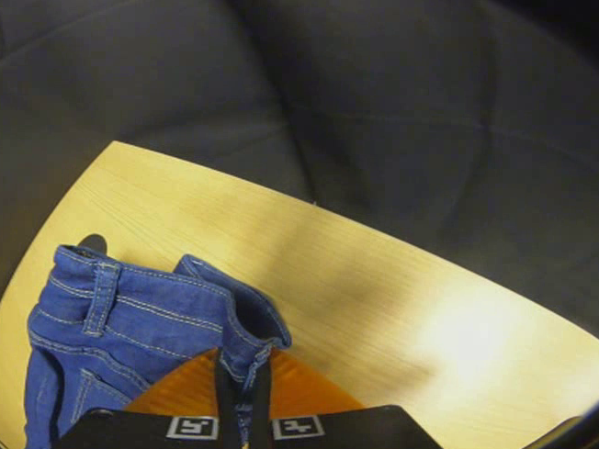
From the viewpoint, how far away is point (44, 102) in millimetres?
172

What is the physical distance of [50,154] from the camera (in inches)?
8.32

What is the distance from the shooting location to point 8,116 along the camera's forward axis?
0.467 ft

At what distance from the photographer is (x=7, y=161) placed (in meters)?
0.16

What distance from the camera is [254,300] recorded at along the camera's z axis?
5.75 inches

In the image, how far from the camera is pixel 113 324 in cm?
13.5

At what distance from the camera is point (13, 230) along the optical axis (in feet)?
0.66

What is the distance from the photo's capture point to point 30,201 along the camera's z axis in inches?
8.39

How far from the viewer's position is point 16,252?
0.22 metres
